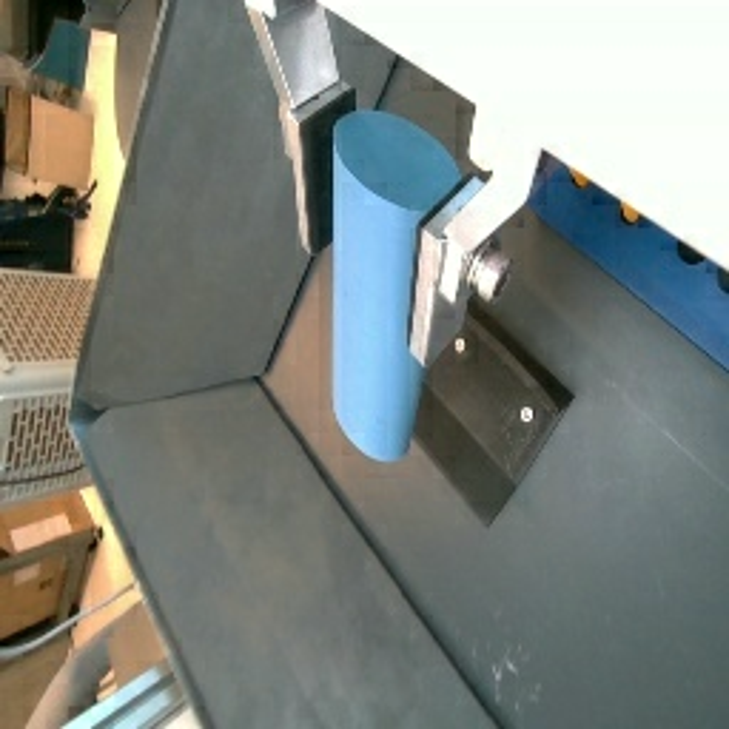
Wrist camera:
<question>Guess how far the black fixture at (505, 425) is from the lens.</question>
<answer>15.7 in</answer>
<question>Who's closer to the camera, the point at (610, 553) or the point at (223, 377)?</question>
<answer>the point at (610, 553)</answer>
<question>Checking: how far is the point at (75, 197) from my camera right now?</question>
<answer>86.2 in</answer>
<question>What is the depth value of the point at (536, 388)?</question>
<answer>13.0 in</answer>
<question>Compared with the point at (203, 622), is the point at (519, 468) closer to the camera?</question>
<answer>yes</answer>
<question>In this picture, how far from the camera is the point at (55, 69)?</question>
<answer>82.0 in</answer>
